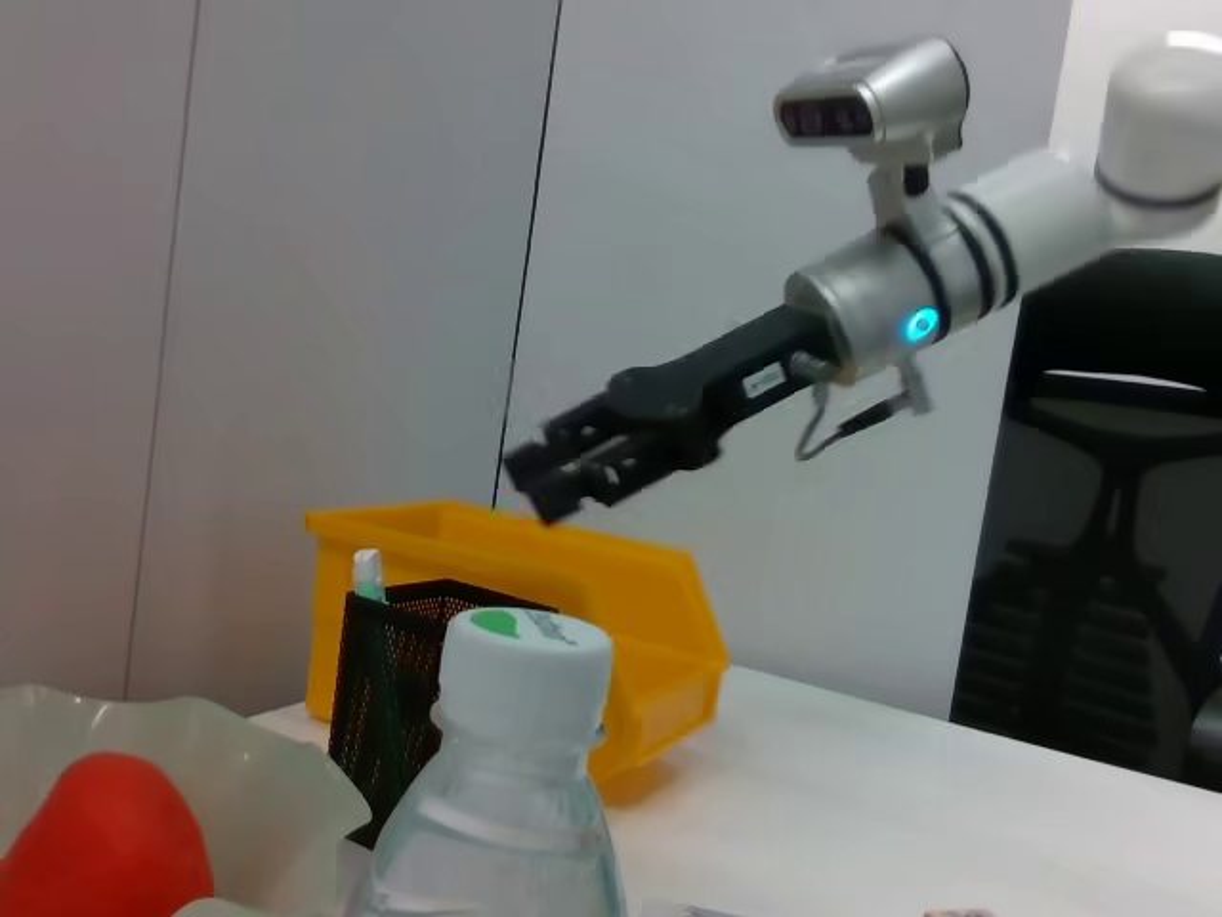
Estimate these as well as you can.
[request] gripper aperture needed for the bottle cap at (524, 673)?
[reply] Approximately 31 mm.
[request] I need the actual distance from the pen holder at (384, 734) to the bottle cap at (524, 673), not the on-screen one.
[reply] My estimate is 322 mm.
[request] I want the one farther from the camera, the bottle cap at (524, 673) or the pen holder at (384, 734).
[reply] The pen holder is more distant.
